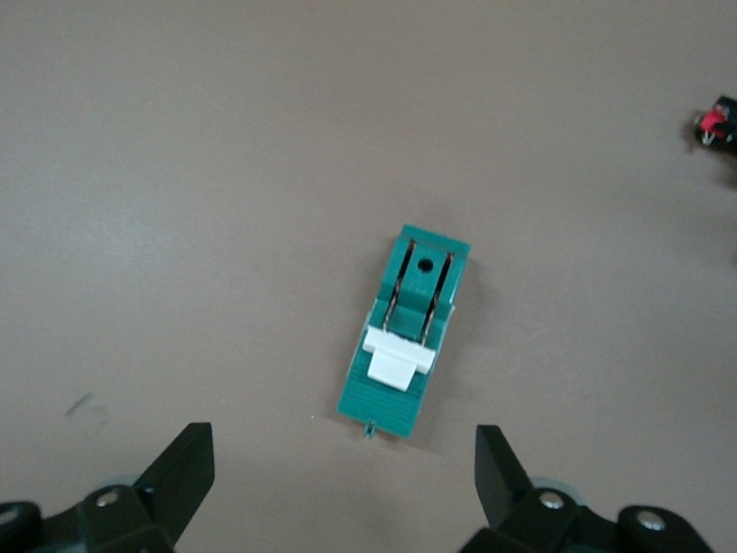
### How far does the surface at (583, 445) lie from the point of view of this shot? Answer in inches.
~10.4 in.

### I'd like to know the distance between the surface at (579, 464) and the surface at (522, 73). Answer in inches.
~10.7 in.

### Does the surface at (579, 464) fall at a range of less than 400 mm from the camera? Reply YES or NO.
YES.

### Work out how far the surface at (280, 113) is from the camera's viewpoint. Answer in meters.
~0.328 m.

